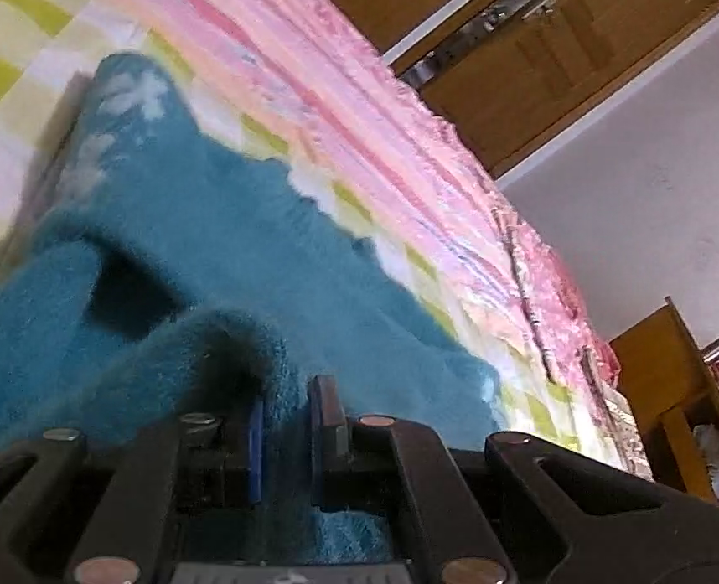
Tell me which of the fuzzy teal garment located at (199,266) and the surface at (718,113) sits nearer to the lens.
The fuzzy teal garment located at (199,266).
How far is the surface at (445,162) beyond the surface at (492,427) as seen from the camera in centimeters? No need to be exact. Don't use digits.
Sixty centimetres.
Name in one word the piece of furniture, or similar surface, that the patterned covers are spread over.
Bed
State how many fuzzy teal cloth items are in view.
Just one
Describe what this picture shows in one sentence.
A black two-fingered gripper is holding a fold of fuzzy teal fabric on a bed with checked and pink striped covers, with wooden furniture in the background.
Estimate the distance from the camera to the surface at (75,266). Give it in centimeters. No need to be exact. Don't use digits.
Twenty-two centimetres.
